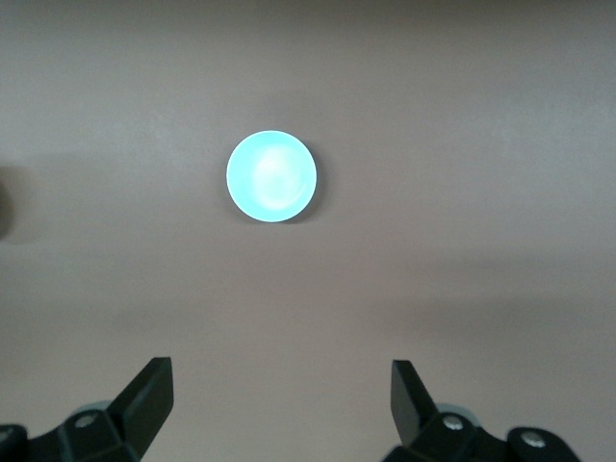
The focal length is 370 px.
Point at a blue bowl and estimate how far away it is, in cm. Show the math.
Location: (271, 176)
Edges: (226, 176), (317, 176)
Size in the image = 317 - 226 = 91 px
Physical size ~ 12.3 cm
Depth = focal length * physical size / size in the image = 370 * 12.3 / 91 = 50.0 cm
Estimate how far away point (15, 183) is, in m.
0.56
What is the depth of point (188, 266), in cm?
55.8
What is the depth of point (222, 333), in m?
0.57
